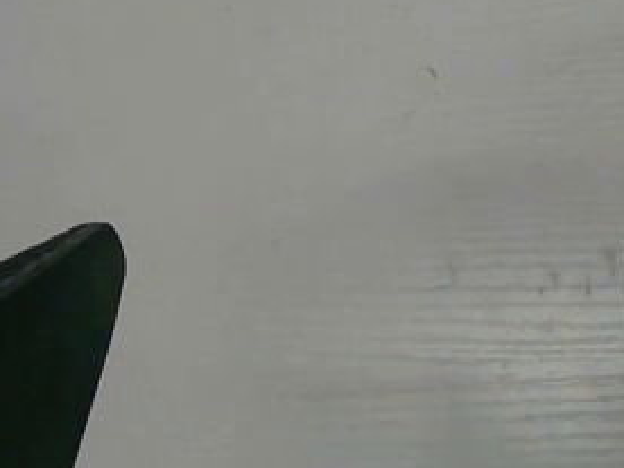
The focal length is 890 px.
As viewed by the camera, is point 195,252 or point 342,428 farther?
point 195,252

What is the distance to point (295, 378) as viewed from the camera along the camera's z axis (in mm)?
272

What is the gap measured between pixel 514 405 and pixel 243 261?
9.7cm

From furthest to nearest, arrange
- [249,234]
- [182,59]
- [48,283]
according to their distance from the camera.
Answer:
[182,59]
[249,234]
[48,283]

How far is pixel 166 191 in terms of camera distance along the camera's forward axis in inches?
11.99

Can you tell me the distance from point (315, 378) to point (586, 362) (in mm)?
80

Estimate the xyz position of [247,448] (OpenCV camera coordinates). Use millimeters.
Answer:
(-18, 63, 273)

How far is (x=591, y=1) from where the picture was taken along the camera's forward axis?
0.262 metres

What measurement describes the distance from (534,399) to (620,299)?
0.119ft

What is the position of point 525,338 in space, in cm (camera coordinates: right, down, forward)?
(6.0, 2.9, 24.9)

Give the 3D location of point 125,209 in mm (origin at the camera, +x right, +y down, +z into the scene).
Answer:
(-63, -9, 309)

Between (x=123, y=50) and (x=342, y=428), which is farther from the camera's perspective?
(x=123, y=50)

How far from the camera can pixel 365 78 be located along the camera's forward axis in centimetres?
28.6

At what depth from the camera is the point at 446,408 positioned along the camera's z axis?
25.3cm

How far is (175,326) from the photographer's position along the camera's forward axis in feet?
0.957

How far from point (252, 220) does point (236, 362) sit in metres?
0.045

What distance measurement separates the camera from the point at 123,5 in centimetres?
33.0

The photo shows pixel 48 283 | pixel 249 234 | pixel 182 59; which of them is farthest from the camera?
pixel 182 59

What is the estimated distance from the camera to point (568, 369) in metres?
0.242

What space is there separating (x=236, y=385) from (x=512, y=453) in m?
0.086

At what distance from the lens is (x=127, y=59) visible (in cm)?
32.4

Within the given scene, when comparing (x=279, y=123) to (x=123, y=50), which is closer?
(x=279, y=123)

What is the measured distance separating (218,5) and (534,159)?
12.9cm
